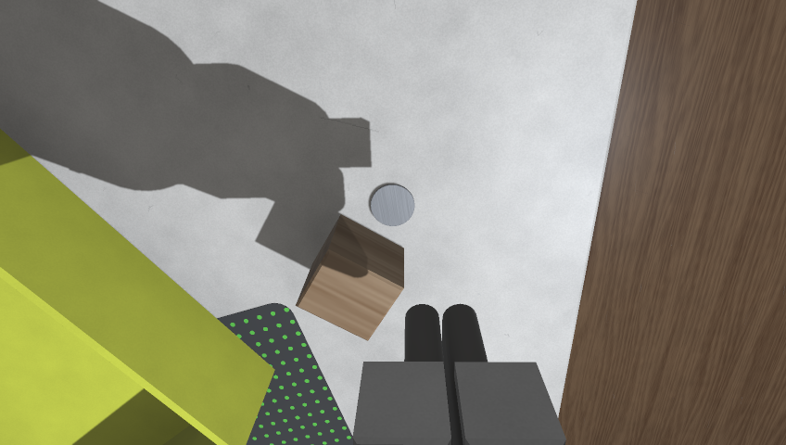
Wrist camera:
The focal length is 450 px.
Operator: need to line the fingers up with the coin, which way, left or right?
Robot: Left
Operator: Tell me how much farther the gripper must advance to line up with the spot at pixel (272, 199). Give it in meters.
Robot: 0.079 metres
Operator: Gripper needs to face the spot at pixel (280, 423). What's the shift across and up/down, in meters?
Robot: 0.091 metres left; 0.130 metres down
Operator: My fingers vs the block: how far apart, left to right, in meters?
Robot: 0.035 metres left
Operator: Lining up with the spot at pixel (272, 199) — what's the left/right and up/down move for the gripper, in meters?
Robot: 0.080 metres left; 0.020 metres up
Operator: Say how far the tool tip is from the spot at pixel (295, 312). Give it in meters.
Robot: 0.119 metres
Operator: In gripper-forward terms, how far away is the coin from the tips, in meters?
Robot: 0.078 metres
